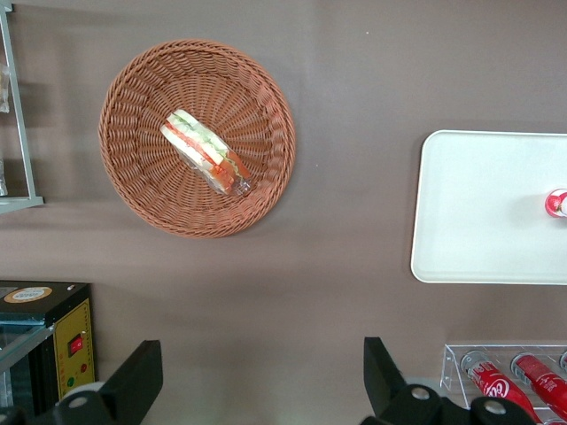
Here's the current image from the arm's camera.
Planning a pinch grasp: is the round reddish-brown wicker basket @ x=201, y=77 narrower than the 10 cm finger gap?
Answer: nope
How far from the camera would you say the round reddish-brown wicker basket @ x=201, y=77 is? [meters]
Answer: approximately 0.540 m
